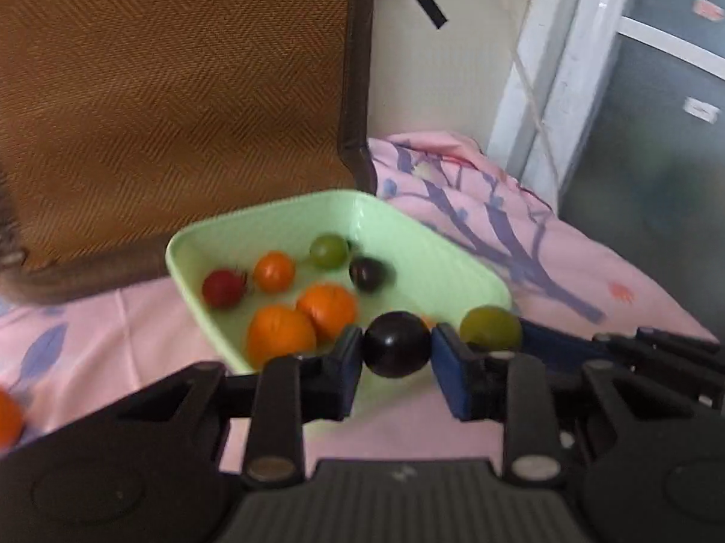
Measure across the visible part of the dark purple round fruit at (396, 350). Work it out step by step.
Actual span ≈ 2.2 cm
Endpoints: (396, 311), (396, 378)
Span in pixels = 378 - 311 = 67 px
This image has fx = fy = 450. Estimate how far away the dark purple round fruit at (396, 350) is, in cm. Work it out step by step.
Depth = focal length · actual span / span in pixels = 450 · 2.2 / 67 = 14.8 cm
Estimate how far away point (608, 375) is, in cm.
8.6
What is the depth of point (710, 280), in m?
0.455
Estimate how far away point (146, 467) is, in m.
0.053
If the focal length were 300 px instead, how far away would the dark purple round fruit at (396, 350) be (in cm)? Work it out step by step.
Depth = focal length · actual span / span in pixels = 300 · 2.2 / 67 = 9.9 cm
